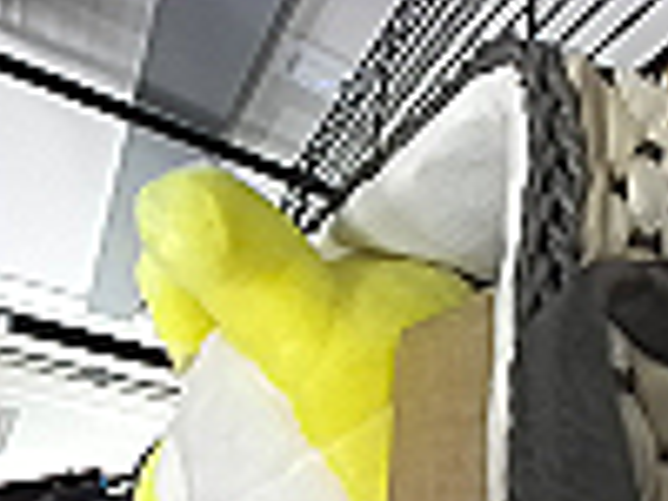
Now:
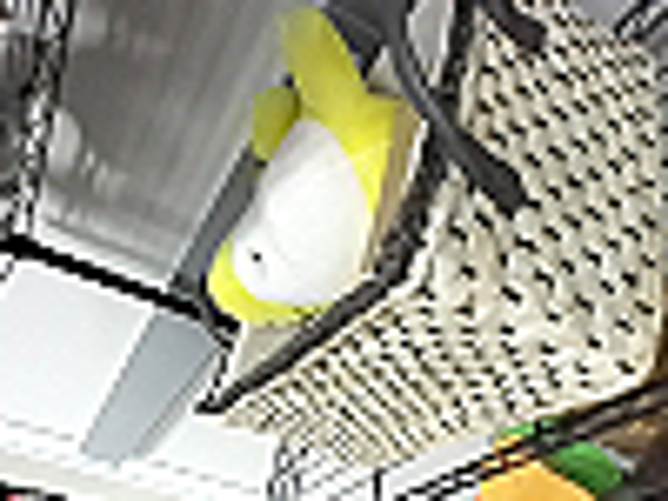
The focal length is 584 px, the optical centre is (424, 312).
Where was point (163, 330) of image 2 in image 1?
[142, 153]
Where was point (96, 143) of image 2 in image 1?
out of view
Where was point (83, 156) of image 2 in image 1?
out of view
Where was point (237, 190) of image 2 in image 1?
out of view
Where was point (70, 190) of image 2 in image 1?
out of view
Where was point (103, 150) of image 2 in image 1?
out of view
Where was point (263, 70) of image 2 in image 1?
out of view
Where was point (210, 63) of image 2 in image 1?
out of view
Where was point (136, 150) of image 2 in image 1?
out of view
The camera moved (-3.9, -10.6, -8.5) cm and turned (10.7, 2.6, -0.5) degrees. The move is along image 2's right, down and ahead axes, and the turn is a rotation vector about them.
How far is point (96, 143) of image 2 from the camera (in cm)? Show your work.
Match in image 1: out of view, so can't triangulate
Depth by eye ≈ 74.2 cm
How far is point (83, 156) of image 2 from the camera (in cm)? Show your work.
Match in image 1: out of view, so can't triangulate
Depth by eye ≈ 76.4 cm
